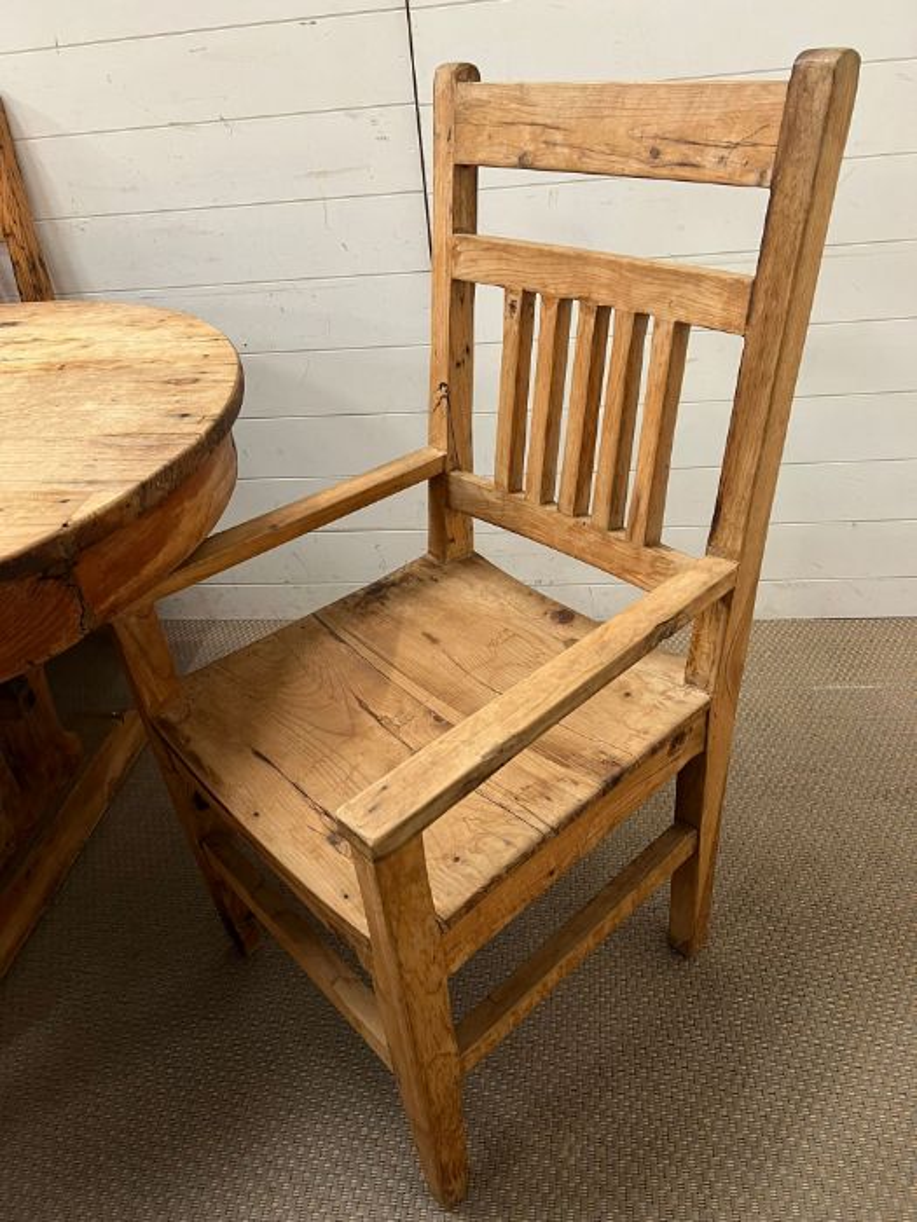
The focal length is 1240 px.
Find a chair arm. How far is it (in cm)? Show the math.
Pixel: (523, 714)
Edge pixels: (351, 840), (729, 561)
Apparent size = √((729 − 351)² + (840 − 561)²) = 470 px
Actual size ≈ 44.5 cm
Depth = focal length × actual size / apparent size = 1240 × 44.5 / 470 = 117.4 cm
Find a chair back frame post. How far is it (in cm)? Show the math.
Pixel: (760, 442)
Edge pixels: (676, 945), (823, 51)
Apparent size = √((823 − 676)² + (945 − 51)²) = 906 px
Actual size ≈ 94.3 cm
Depth = focal length × actual size / apparent size = 1240 × 94.3 / 906 = 129.1 cm
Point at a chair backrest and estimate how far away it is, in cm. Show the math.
Pixel: (624, 308)
Edge pixels: (551, 543), (697, 82)
Apparent size = √((697 − 551)² + (543 − 82)²) = 484 px
Actual size ≈ 55.5 cm
Depth = focal length × actual size / apparent size = 1240 × 55.5 / 484 = 142.2 cm
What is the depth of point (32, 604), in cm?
120.3
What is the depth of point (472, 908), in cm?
129.8
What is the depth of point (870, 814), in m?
1.99
